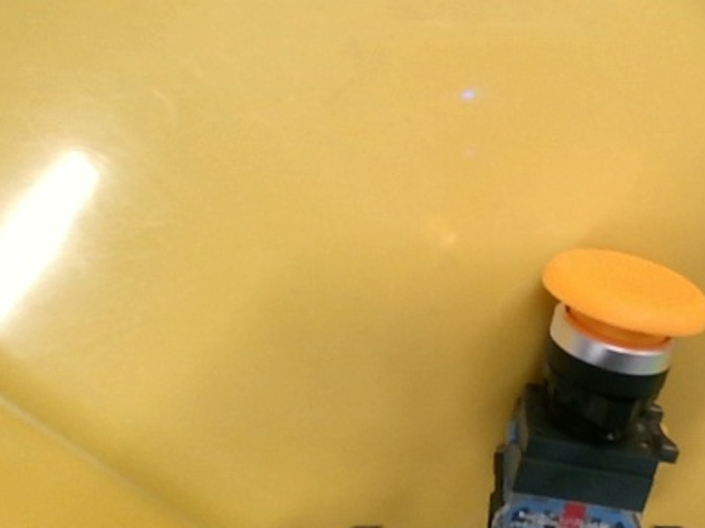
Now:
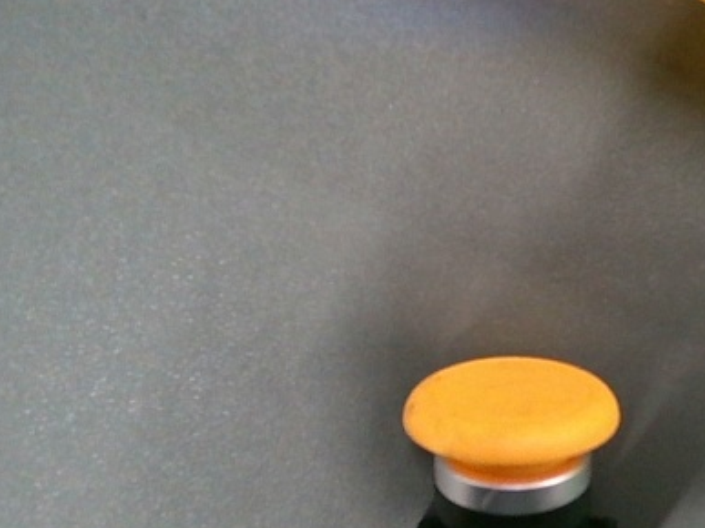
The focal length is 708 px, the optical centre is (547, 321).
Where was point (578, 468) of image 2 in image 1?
moved
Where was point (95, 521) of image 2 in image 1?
out of view
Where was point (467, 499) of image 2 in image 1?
moved
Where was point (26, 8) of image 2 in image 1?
out of view
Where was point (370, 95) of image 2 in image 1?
out of view
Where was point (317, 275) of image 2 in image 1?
out of view
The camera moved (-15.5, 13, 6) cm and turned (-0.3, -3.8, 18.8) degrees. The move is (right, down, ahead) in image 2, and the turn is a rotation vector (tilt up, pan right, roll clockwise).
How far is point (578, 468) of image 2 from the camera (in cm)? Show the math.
Same point in image 1: it moved, so can't triangulate
Estimated depth: about 12.8 cm
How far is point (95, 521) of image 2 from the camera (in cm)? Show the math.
Same point in image 1: out of view, so can't triangulate
Estimated depth: about 14.6 cm
